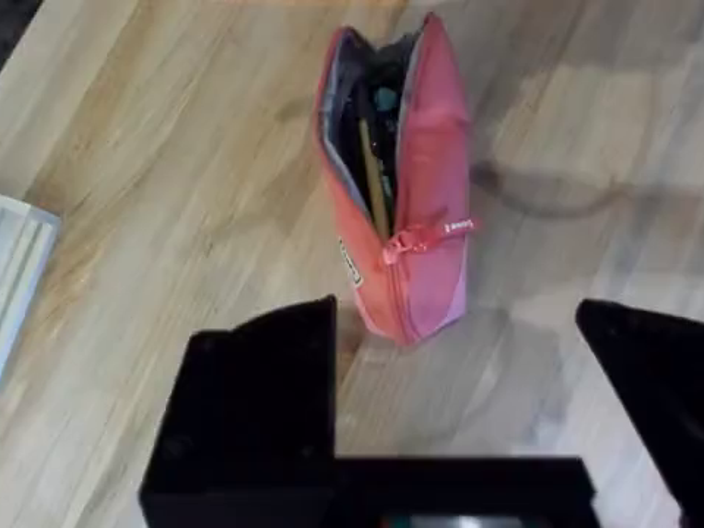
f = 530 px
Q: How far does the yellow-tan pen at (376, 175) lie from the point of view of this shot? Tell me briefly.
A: I'd say 39.6 centimeters.
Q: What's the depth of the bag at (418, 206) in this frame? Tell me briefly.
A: Roughly 34.6 centimeters.
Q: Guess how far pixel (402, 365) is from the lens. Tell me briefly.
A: I'd say 40.9 centimeters.
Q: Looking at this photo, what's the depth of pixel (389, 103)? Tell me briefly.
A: The camera is 41.6 centimeters from pixel (389, 103).
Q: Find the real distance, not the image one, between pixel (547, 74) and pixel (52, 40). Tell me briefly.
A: 44.1 centimeters or so.
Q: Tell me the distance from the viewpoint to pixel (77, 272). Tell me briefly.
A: It's about 44.3 centimeters away.
